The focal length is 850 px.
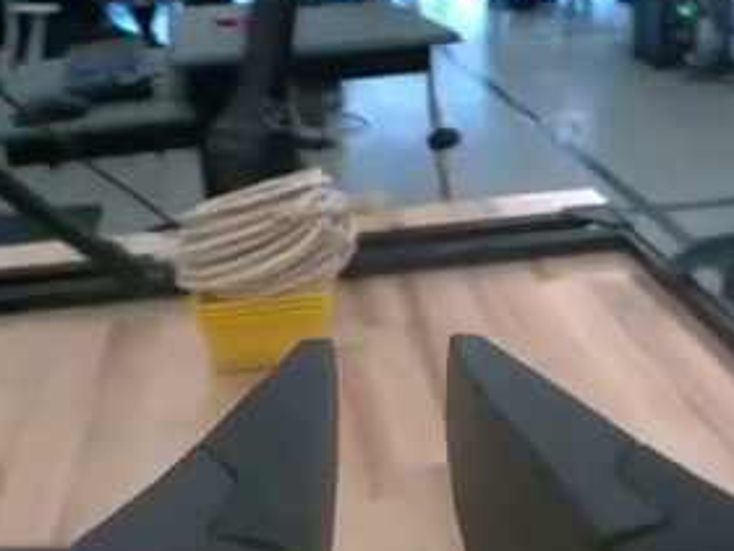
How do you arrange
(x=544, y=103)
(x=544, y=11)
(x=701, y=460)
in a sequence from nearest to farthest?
(x=701, y=460) → (x=544, y=103) → (x=544, y=11)

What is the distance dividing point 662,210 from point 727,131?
3.620ft

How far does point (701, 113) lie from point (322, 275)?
13.893 ft

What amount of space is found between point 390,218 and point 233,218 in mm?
336

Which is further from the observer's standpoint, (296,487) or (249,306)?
(249,306)

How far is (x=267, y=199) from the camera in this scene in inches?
27.12

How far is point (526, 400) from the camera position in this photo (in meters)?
0.09

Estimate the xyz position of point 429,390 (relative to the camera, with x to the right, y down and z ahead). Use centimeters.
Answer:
(4.8, 9.1, 69.0)

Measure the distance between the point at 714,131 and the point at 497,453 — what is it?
4.47 metres

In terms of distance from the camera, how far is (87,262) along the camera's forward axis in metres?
0.90

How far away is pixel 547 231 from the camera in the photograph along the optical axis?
0.94m

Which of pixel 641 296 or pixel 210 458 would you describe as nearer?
pixel 210 458

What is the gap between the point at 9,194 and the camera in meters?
0.79

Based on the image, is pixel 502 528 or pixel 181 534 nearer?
pixel 181 534

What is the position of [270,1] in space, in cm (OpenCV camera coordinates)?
(-8.9, -25.1, 76.2)

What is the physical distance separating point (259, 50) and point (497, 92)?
435.1 cm

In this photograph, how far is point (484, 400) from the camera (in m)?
0.09

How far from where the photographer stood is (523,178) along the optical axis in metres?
3.71

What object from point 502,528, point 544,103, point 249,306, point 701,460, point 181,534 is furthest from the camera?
point 544,103

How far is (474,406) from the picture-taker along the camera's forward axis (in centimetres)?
9.3

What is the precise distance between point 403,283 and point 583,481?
79.1cm

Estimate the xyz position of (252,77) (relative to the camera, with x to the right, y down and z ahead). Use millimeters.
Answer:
(-110, -189, 795)

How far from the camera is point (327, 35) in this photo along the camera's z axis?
4.541 ft
